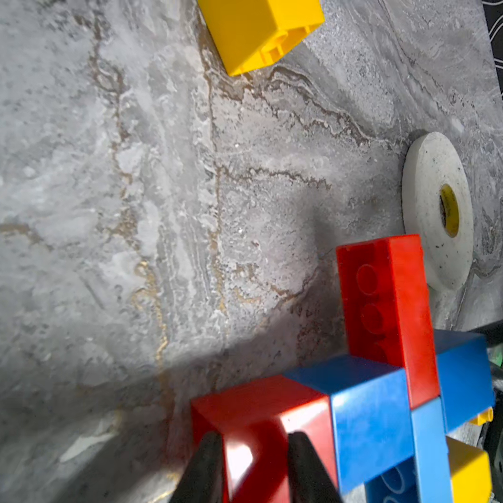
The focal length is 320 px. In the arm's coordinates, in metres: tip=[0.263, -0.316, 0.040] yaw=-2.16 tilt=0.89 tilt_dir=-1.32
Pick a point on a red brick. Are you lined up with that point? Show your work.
Red brick: at (260, 497)
Spot straight below the gripper: (259, 453)
Gap right in the image ≈ -0.001 m
Gap up in the image ≈ -0.011 m
Image right, in the arm's axes = (cos(yaw), sin(yaw)) = (cos(-2.16), sin(-2.16)) = (-0.556, -0.831)
Image up, in the arm's axes = (-sin(yaw), cos(yaw)) = (0.831, -0.556)
Move = gap right × image right + gap up × image up = -0.001 × (-0.556, -0.831) + (-0.011) × (0.831, -0.556) = (-0.009, 0.007) m
Target = tip + move = (0.263, -0.316) + (-0.009, 0.007) = (0.254, -0.309) m
Length of the move = √((-0.009)² + 0.007²) = 0.011 m
Lined up (within 0.02 m)? 0.011 < 0.02, so yes
